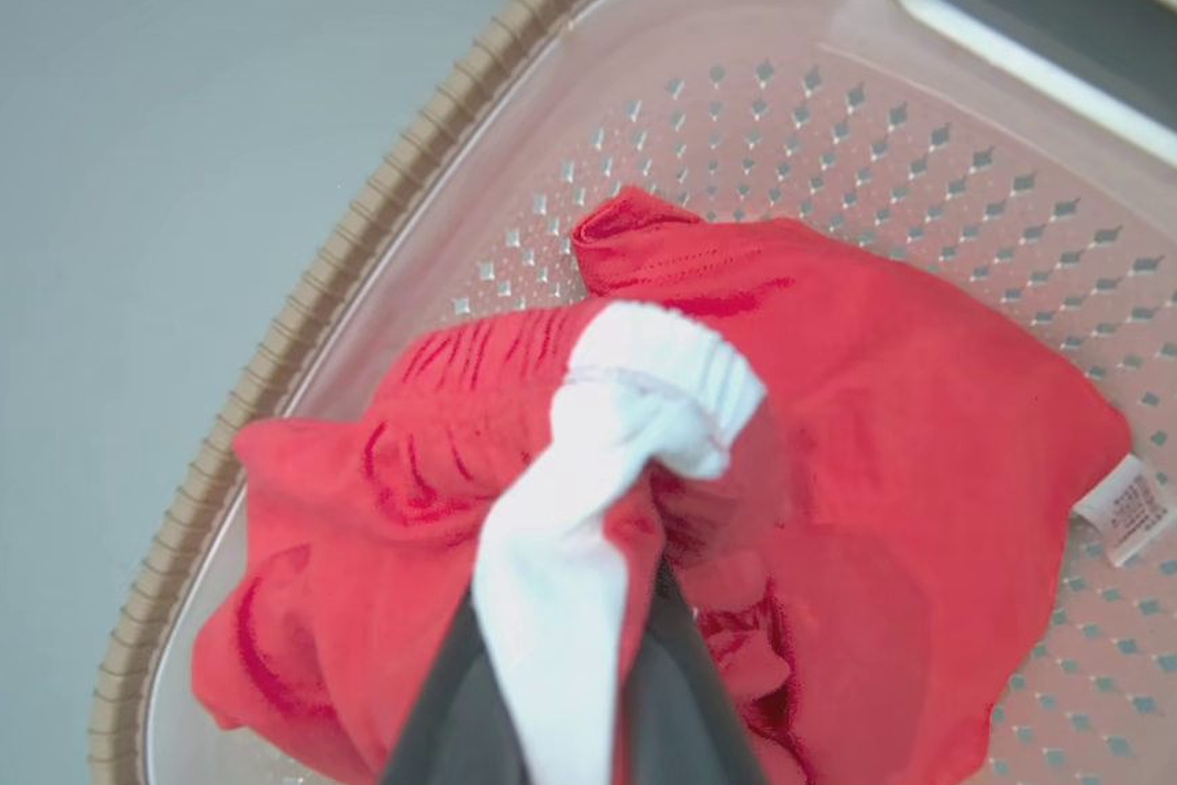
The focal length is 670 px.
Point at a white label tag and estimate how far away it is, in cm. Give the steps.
Location: (1126, 507)
Edge pixels: (1097, 534), (1157, 483)
Apparent span = √((1157 − 1097)² + (534 − 483)²) = 79 px
Real span ≈ 2.5 cm
Depth = focal length × real span ÷ apparent span = 670 × 2.5 ÷ 79 = 21.2 cm
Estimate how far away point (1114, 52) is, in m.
0.144
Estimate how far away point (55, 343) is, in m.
0.371
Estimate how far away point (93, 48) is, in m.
0.368
